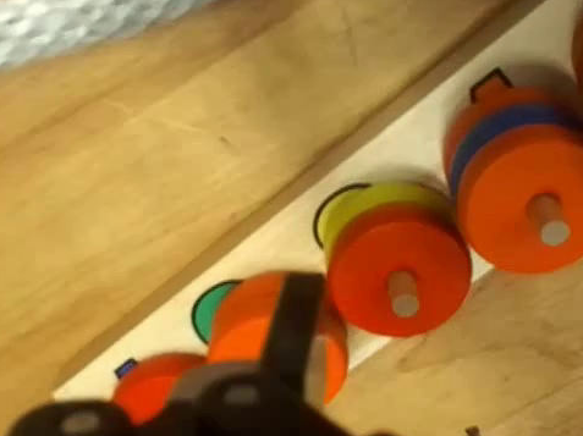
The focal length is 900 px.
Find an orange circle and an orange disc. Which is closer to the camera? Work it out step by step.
Orange circle: pixel (540, 160), depth ~ 20.3 cm
Orange disc: pixel (400, 266), depth ~ 22.4 cm
Compare the depths: 20.3 < 22.4
Closer: orange circle
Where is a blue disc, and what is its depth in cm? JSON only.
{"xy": [524, 114], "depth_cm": 21.1}
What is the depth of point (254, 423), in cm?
10.9
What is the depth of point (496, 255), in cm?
21.4
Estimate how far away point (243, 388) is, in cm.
11.5
